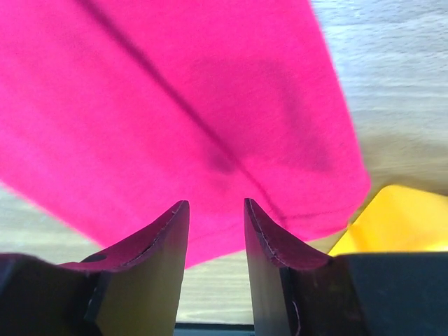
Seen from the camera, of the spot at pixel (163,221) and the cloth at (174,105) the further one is the cloth at (174,105).
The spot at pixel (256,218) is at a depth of 0.11 m.
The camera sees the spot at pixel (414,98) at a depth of 0.15 m.
